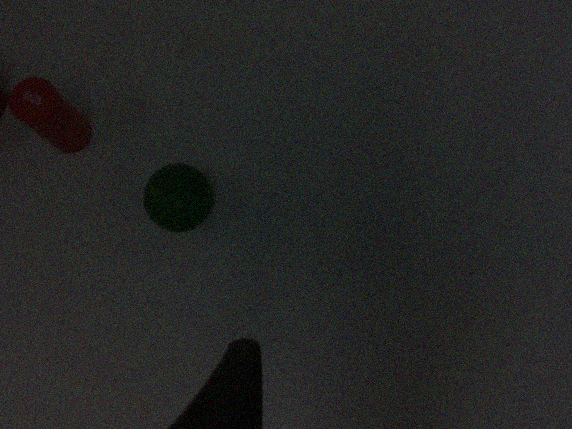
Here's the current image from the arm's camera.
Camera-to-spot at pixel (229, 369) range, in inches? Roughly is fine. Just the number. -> 4
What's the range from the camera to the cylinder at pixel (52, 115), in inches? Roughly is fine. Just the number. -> 13
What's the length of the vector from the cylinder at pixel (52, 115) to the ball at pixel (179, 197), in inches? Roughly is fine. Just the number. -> 4
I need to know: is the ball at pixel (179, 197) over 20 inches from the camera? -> no
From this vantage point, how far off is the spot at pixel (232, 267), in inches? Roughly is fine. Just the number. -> 14
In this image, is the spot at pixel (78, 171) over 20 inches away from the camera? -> no
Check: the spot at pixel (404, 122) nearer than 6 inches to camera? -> no
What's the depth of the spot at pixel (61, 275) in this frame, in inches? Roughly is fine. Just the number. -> 14
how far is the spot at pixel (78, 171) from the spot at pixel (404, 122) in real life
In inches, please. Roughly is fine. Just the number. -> 9
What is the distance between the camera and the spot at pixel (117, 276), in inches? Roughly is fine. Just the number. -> 14
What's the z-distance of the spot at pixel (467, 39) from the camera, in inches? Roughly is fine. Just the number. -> 16
